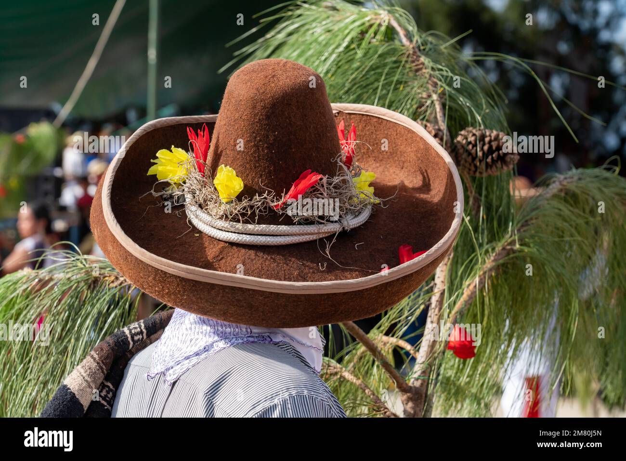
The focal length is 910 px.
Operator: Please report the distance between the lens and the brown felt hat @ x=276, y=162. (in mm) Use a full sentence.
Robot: Looking through the camera, the brown felt hat @ x=276, y=162 is about 1178 mm away.
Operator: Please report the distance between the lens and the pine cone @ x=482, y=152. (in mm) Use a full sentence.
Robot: Looking through the camera, the pine cone @ x=482, y=152 is about 1431 mm away.
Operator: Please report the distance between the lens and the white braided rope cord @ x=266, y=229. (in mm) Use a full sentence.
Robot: Looking through the camera, the white braided rope cord @ x=266, y=229 is about 1156 mm away.
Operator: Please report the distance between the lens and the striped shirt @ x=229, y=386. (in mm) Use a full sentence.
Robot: Looking through the camera, the striped shirt @ x=229, y=386 is about 1109 mm away.
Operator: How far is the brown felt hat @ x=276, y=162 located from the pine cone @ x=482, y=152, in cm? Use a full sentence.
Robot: Between the brown felt hat @ x=276, y=162 and the pine cone @ x=482, y=152, the distance is 40.4 cm.
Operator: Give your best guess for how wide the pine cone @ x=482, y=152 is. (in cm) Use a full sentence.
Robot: A grasp on the pine cone @ x=482, y=152 requires a jaw opening of about 7.6 cm.
